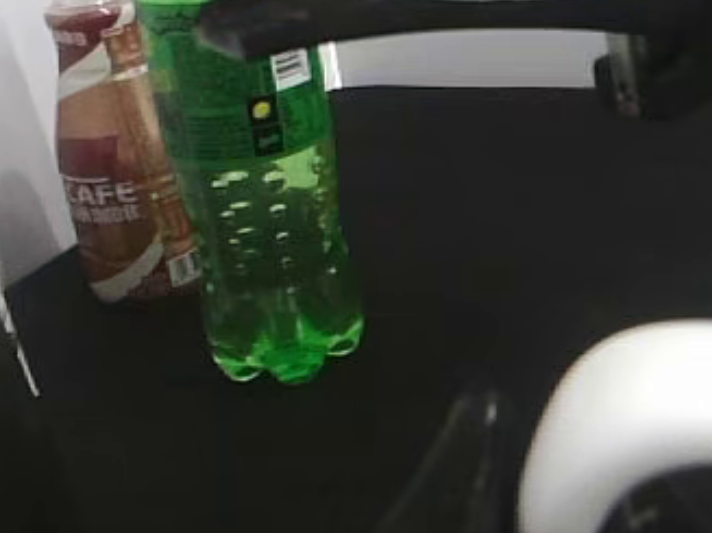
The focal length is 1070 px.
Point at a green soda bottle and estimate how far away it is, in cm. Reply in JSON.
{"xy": [264, 162], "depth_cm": 38.0}
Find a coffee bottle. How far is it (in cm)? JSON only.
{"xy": [112, 129], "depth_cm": 45.1}
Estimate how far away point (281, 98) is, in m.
0.378
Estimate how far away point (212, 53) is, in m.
0.359
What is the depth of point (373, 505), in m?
0.338
